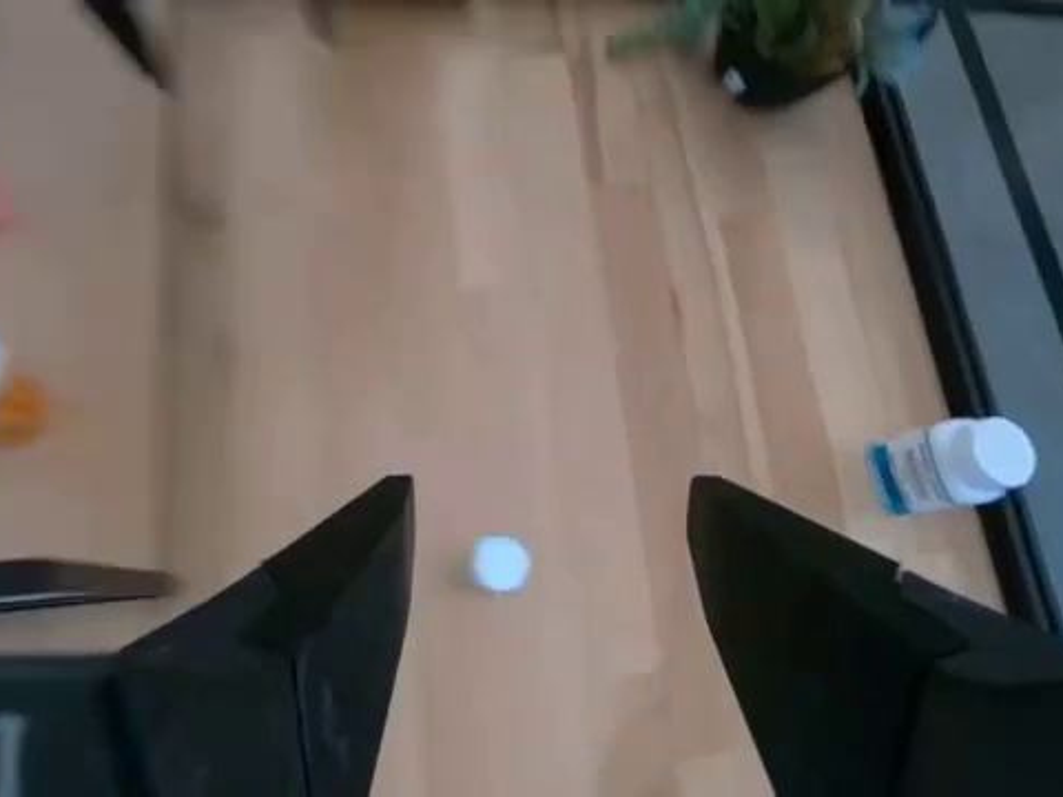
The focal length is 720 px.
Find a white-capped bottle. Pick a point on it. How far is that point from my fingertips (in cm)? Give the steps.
Where the fingertips would meet: pixel (546, 511), depth ~ 10.9 cm
White-capped bottle: pixel (948, 466), depth ~ 40.9 cm
Ahead = object depth - fingertip depth = 40.9 - 10.9 = 30.0 cm
Right of the fingertips ~ 26.2 cm
Down from the fingertips ~ 2.6 cm
Distance = sqrt(ahead**2 + right**2 + down**2) = sqrt(30.0**2 + 26.2**2 + 2.6**2) = 39.9 cm
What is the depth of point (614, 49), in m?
0.535
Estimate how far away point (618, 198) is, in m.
0.499
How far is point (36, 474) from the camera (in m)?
0.335
